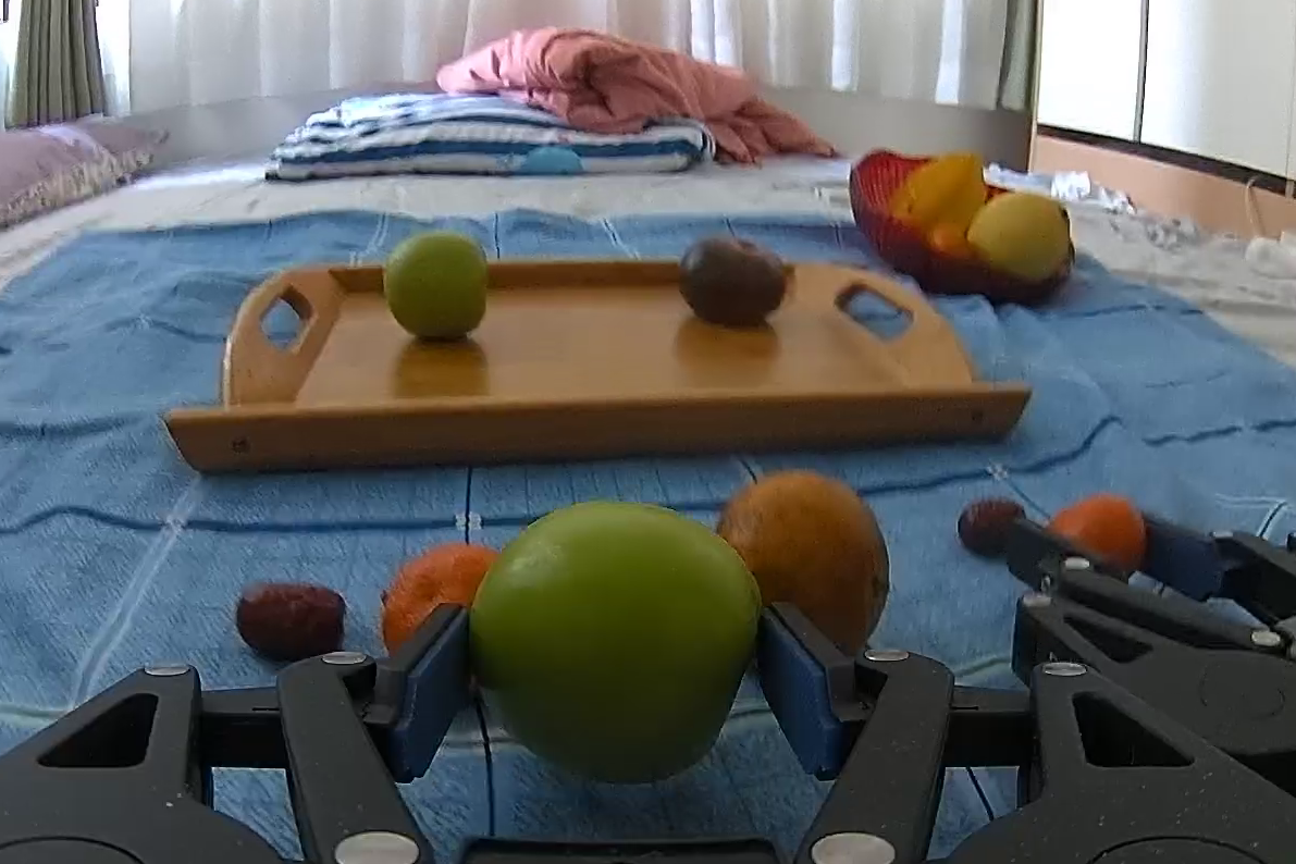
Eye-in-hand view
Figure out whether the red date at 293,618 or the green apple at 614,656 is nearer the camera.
The green apple is the nearer one.
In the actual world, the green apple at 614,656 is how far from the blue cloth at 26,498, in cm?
That's roughly 27.2 cm.
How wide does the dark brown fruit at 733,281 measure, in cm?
Best guess: 6.3 cm.
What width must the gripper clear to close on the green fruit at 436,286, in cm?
Somewhere near 5.3 cm.
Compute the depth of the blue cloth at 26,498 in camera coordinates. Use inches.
Close to 10.2 in.
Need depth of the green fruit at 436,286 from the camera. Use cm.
39.4 cm or so.
